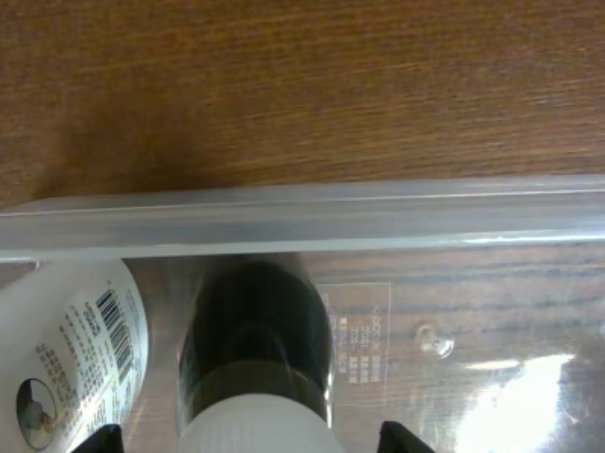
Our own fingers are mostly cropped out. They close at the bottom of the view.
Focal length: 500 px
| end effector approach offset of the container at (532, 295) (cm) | 8 |
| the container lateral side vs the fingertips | right |
